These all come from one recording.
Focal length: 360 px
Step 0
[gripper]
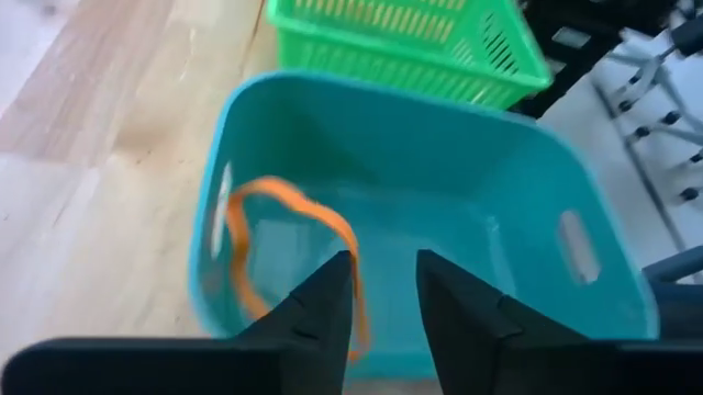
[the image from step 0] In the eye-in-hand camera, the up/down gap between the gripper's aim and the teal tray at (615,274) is 0.6 inches down.
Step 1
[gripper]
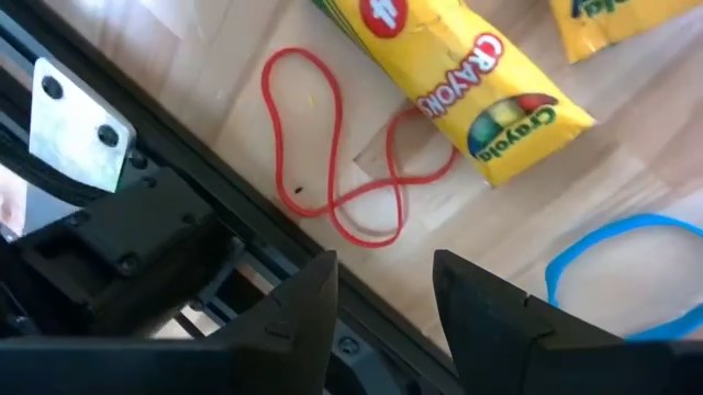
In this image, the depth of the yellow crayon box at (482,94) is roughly 3.7 inches.
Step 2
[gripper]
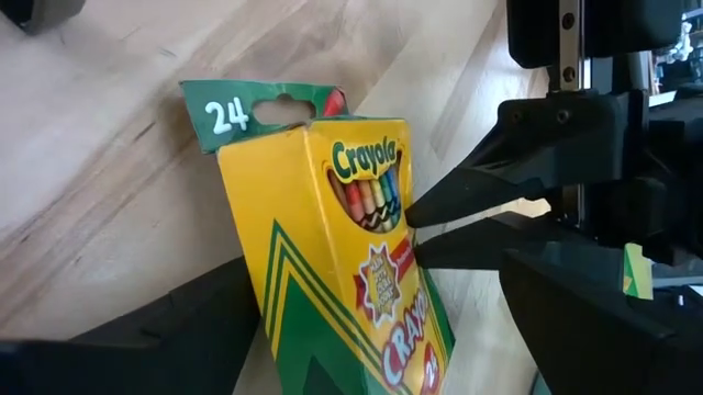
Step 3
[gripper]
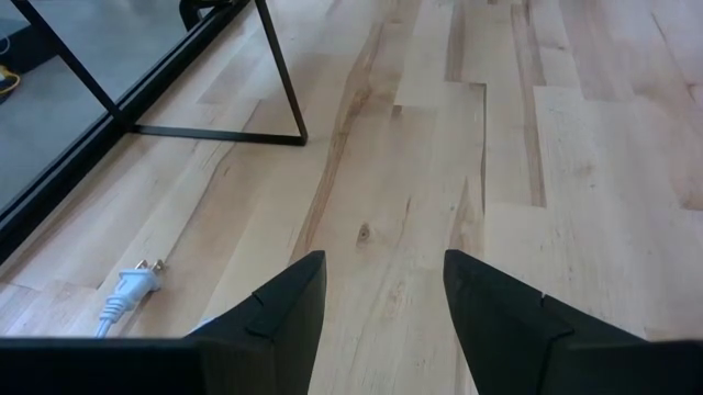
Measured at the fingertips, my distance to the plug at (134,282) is 7.9 inches.
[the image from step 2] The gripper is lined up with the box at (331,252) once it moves 0.6 inches to the left and 0.7 inches up.
